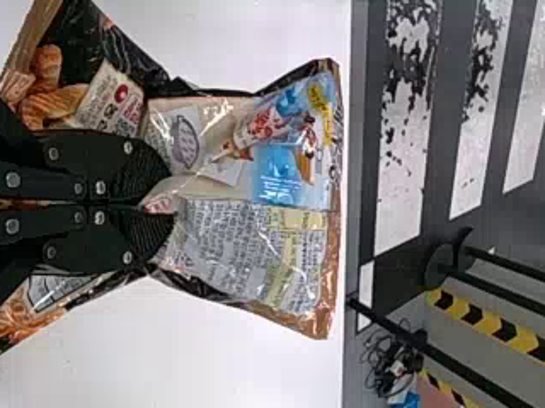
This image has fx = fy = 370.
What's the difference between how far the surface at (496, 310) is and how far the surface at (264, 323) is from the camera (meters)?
1.65 m
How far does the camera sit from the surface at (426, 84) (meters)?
1.81 m
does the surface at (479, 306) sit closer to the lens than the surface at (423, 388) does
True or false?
true
